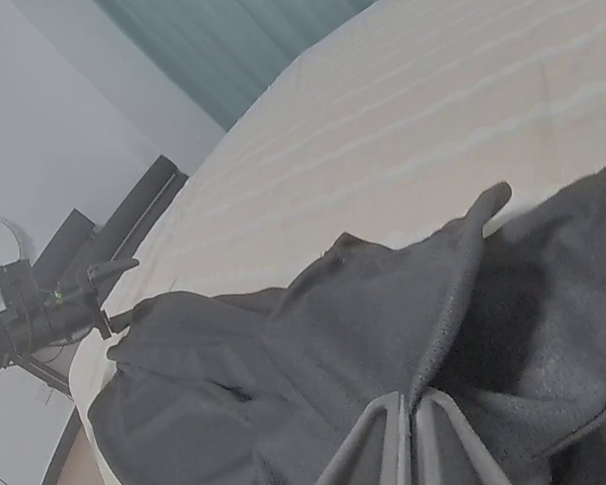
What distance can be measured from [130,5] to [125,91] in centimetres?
55.7

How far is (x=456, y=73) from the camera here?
0.31 m

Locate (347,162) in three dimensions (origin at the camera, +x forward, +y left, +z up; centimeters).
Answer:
(36.3, -4.4, 8.0)

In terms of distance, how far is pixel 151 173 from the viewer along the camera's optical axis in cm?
240.4

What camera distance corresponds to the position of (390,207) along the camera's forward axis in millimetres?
257

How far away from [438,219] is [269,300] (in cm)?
14.0

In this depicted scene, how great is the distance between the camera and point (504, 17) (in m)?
0.32

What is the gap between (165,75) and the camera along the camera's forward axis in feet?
8.01

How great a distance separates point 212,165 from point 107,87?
1.77 meters

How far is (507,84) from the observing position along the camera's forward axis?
0.24 metres

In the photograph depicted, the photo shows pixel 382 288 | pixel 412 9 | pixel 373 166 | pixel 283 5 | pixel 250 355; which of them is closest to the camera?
pixel 382 288

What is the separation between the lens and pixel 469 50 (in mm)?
324

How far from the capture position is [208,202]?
755mm

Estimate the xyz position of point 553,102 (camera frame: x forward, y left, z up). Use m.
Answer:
(0.186, -0.159, 0.090)

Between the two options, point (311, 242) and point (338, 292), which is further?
point (311, 242)

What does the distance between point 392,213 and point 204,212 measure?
1.758 feet

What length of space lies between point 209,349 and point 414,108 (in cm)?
28.6

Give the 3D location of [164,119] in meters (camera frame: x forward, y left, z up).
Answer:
(2.460, 0.993, 0.822)

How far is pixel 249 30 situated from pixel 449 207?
205.4 cm

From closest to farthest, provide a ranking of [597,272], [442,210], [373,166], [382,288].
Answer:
[597,272], [382,288], [442,210], [373,166]

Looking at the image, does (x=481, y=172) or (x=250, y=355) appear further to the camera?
(x=250, y=355)

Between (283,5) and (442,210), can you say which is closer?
(442,210)

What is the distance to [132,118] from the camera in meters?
2.34
